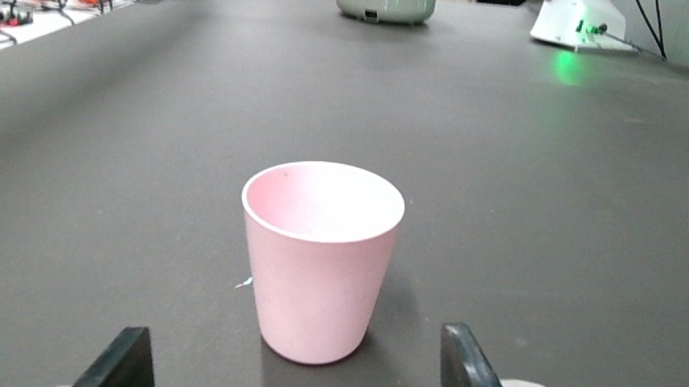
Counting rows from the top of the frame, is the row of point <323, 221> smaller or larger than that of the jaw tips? smaller
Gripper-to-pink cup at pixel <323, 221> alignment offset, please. right by 0.5 cm, up by 2.3 cm
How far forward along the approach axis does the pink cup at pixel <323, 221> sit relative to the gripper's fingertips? 11.9 cm
